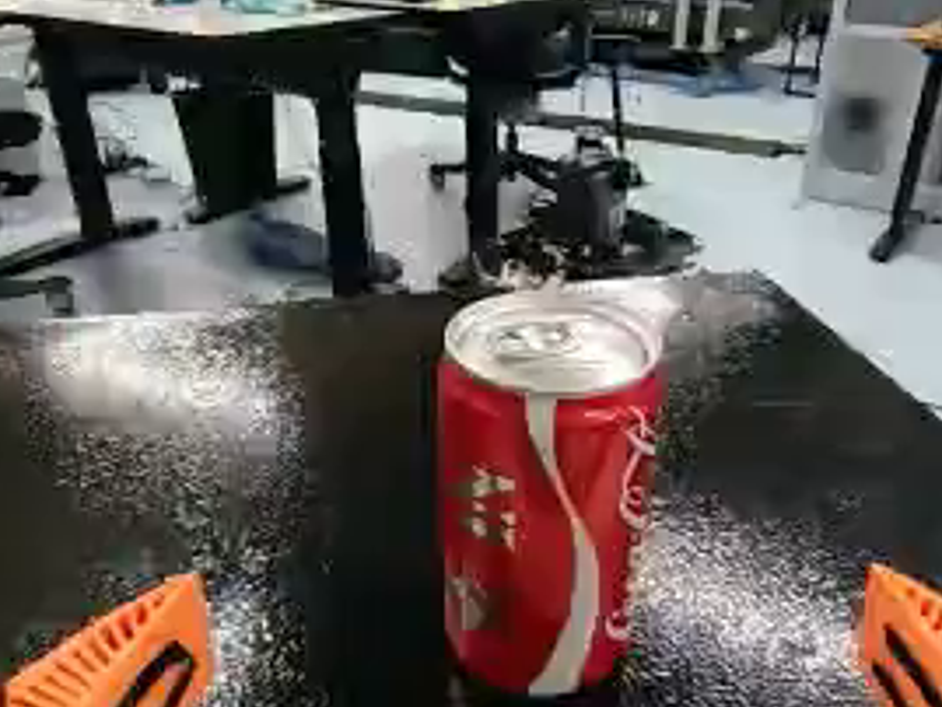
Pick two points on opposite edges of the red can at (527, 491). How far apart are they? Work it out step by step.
Real span ≈ 5.2 cm
Edges: (439, 491), (646, 491)
Span in pixels = 646 − 439 = 207 px
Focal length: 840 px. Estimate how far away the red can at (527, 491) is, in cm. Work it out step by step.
Depth = focal length × real span ÷ span in pixels = 840 × 5.2 ÷ 207 = 21.1 cm
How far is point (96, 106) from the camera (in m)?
4.550
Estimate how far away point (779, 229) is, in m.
3.164
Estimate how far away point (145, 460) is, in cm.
33.3
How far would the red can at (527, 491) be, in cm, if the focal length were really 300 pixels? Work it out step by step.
Depth = focal length × real span ÷ span in pixels = 300 × 5.2 ÷ 207 = 7.5 cm
